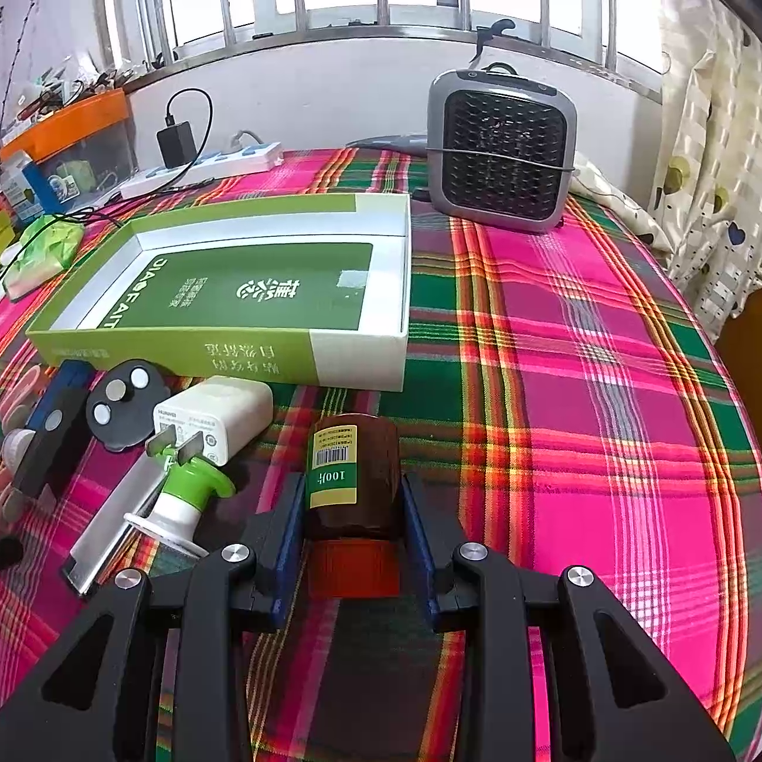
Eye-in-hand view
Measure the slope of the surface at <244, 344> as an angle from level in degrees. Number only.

90

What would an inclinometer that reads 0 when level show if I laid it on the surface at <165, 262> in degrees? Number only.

1

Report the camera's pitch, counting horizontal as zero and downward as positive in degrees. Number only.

50

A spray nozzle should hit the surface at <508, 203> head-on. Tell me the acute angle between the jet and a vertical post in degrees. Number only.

87

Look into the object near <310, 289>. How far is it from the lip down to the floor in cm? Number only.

3.2

